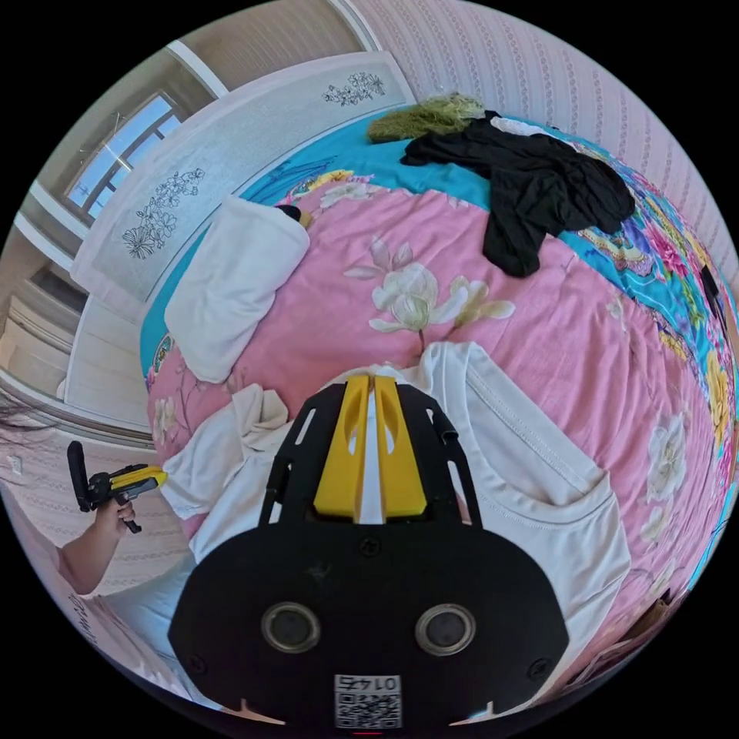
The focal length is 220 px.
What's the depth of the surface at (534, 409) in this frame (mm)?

204 millimeters

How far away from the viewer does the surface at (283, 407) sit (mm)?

296 millimeters

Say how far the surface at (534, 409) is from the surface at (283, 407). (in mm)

325 millimeters

